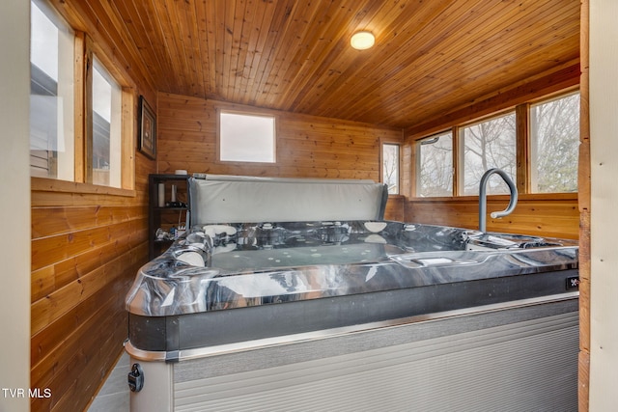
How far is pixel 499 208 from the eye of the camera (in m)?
3.35

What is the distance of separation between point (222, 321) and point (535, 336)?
3.27 feet

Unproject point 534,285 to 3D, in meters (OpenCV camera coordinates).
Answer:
(0.75, 0.26, 0.89)

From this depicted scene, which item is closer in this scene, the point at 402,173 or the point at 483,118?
the point at 483,118

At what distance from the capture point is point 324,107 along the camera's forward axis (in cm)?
402

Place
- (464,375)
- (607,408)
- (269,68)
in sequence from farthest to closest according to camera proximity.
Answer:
1. (269,68)
2. (464,375)
3. (607,408)

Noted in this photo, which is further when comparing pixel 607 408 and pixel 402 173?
pixel 402 173

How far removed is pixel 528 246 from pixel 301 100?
3.27 metres

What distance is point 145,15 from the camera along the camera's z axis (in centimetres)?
198

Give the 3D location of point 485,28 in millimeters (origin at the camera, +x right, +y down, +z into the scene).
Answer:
(1447, -1459, 2189)

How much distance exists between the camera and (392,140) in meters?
4.93

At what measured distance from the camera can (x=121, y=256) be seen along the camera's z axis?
201 cm

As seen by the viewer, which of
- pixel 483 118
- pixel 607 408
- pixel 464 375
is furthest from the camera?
pixel 483 118

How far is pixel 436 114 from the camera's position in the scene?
421 centimetres

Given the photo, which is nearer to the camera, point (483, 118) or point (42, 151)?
point (42, 151)

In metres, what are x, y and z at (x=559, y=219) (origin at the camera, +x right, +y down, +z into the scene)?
(2.59, 0.14, 2.76)

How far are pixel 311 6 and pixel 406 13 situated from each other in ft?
2.37

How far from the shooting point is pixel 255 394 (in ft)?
1.98

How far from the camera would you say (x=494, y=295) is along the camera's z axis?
2.74 ft

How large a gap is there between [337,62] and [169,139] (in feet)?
8.03

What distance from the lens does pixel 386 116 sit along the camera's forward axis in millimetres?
4344

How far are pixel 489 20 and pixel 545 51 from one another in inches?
35.4

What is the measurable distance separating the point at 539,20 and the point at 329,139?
2837mm
